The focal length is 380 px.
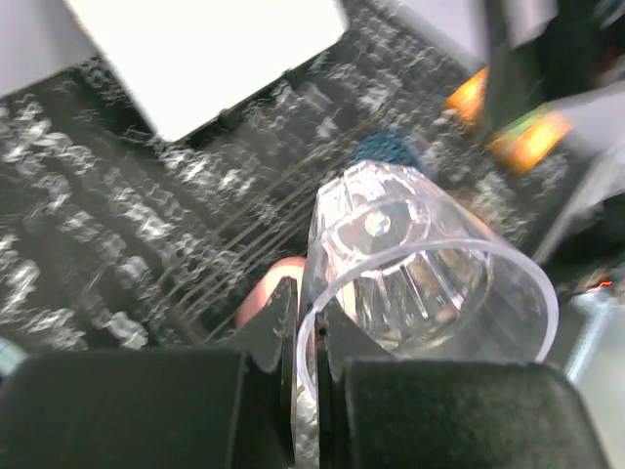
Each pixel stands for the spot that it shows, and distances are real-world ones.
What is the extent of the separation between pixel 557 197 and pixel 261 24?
23.87 inches

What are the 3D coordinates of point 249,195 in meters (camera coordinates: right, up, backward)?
(-0.096, 0.062, -0.565)

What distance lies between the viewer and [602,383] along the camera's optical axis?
0.106 ft

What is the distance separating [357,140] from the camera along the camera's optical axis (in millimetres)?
656

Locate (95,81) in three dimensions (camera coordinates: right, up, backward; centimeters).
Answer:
(-34.6, 24.7, -59.6)

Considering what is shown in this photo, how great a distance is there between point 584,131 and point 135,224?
86.1 centimetres

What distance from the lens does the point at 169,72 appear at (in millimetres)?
532

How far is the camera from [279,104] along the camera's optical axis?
65.4 cm

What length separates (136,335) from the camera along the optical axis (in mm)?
452

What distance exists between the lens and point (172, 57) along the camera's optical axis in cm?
53.2

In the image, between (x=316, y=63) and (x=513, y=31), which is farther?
(x=316, y=63)

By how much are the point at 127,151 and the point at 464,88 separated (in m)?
0.62

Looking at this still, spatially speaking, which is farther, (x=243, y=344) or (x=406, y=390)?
(x=243, y=344)

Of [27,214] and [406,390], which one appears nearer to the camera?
[406,390]

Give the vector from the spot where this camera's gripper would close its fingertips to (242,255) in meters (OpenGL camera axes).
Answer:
(-0.096, -0.005, -0.374)

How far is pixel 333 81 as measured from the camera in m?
0.70

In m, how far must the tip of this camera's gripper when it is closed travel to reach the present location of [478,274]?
0.07

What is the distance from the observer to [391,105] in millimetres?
710

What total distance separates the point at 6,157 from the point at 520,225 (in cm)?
79.3

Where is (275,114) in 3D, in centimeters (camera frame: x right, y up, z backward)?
(-6.4, 20.8, -64.2)

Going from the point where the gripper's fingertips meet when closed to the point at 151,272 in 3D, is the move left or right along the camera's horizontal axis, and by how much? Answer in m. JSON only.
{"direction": "left", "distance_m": 0.206}

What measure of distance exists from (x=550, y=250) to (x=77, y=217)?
0.71 meters

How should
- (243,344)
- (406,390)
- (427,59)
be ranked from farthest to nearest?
(427,59), (243,344), (406,390)

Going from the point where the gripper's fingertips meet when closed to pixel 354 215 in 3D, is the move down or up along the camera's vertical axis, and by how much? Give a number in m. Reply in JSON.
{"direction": "up", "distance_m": 0.027}

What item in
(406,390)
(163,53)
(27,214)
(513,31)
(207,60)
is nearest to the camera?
(406,390)

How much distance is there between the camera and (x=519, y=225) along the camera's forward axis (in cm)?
65.1

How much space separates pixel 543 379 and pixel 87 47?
2.463 ft
